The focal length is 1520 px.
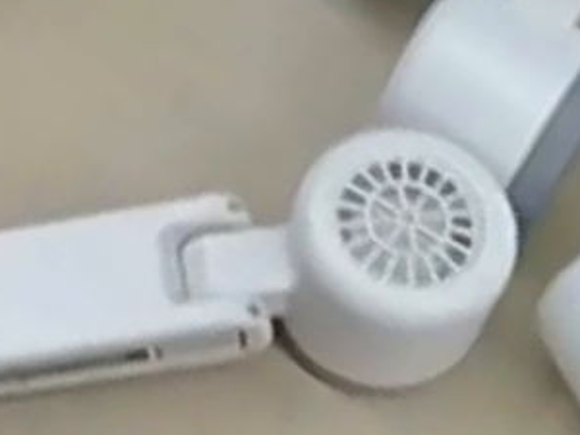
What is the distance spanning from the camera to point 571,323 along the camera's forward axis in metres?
0.404

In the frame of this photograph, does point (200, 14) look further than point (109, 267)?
Yes

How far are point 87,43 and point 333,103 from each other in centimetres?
7.8

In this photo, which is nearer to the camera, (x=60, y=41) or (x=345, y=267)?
(x=345, y=267)

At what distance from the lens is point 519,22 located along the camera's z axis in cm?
42.2

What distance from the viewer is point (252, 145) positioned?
45.6 cm

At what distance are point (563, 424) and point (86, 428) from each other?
13.0 centimetres

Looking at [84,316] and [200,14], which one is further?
[200,14]

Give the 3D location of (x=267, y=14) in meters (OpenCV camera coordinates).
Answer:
(-0.007, -0.063, 0.471)

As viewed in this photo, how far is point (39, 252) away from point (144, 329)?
3.4 centimetres

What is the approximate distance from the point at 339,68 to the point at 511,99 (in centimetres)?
6.6

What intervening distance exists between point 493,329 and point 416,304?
0.056 meters

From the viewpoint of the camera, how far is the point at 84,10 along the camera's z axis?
0.467m

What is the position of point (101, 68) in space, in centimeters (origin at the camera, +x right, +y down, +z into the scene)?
(-5.8, -4.6, 46.3)

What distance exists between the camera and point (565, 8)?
0.422 meters

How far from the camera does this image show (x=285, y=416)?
418 millimetres

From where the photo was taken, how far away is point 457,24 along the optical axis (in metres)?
0.422

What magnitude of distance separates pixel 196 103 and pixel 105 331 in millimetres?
94

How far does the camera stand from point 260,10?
1.547 feet

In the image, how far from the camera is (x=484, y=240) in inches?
15.73

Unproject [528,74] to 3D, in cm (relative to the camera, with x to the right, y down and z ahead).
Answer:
(6.4, -3.9, 41.7)
